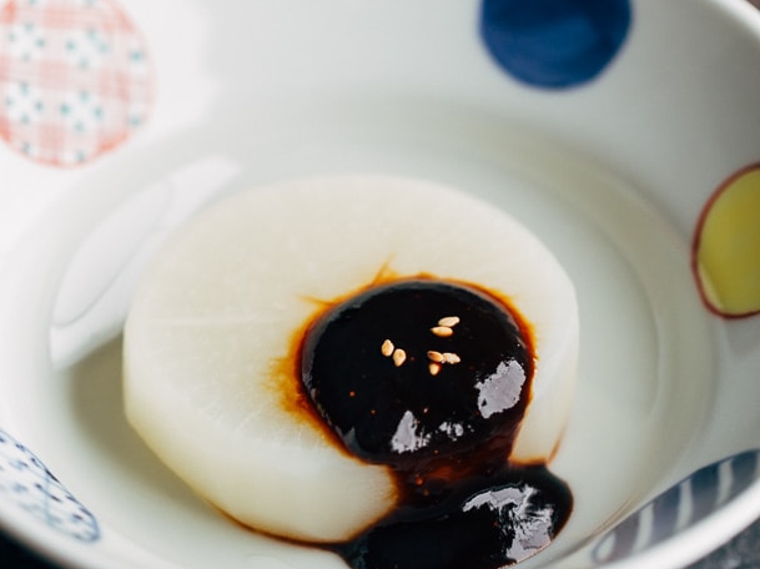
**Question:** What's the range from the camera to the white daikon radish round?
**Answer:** 350 mm

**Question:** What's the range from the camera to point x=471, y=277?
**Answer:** 354 mm

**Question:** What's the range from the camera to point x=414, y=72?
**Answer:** 409 mm

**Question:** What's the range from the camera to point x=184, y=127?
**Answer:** 405 mm

